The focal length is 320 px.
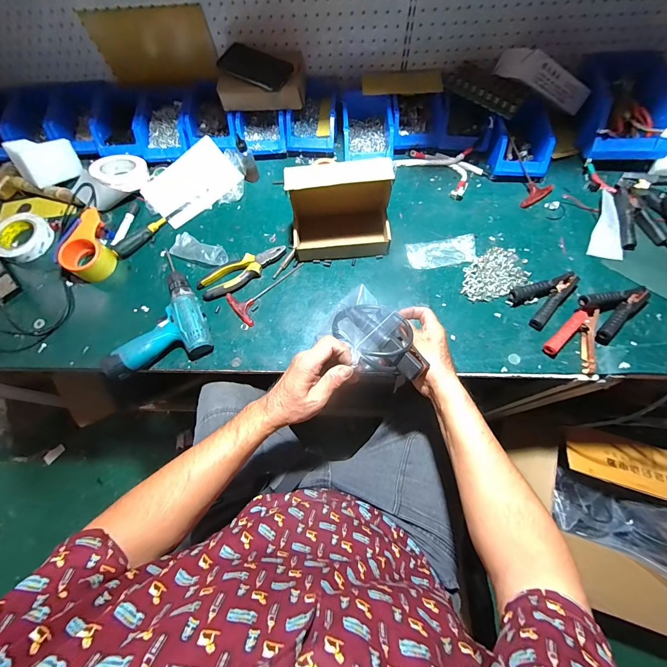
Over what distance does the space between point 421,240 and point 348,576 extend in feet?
2.018

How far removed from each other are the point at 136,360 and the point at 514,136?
0.968 meters

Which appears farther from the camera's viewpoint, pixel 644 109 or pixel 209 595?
pixel 644 109

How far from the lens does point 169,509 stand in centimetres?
35.3

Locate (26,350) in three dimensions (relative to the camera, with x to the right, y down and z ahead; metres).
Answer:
(-0.624, 0.034, 0.648)

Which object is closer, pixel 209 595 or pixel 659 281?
pixel 209 595

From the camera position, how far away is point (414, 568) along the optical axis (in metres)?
0.390

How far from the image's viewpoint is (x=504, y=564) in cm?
33.6

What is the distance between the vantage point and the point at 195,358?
627 mm

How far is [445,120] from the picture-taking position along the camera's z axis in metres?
0.729

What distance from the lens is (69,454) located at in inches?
49.10

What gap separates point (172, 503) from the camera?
13.98 inches

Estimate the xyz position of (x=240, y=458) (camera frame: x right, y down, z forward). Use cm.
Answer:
(-11.6, 15.5, 39.6)

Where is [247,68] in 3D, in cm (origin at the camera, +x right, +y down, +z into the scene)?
(-18.9, -58.6, 70.5)

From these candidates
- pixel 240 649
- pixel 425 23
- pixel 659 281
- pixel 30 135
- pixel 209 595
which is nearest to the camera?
pixel 240 649

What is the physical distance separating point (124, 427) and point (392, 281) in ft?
4.031

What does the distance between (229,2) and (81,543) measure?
966mm

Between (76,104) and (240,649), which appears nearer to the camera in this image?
(240,649)

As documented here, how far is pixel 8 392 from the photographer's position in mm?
910

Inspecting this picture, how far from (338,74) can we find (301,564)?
39.00 inches

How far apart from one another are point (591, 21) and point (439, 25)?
1.047ft

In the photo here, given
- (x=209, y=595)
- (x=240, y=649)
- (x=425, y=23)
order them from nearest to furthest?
(x=240, y=649) → (x=209, y=595) → (x=425, y=23)

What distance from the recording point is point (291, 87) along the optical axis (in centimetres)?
70.9
